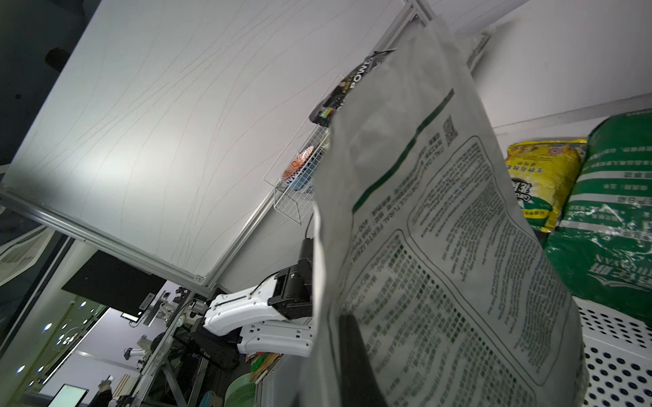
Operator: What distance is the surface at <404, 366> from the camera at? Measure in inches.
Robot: ~4.4 inches
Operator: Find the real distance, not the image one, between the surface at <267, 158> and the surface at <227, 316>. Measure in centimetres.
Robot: ~40.6 centimetres
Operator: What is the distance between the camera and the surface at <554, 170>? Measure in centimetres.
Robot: ~28.8 centimetres
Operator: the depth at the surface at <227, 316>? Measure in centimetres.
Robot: ~43.7 centimetres
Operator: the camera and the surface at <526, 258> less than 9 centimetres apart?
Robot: Nope
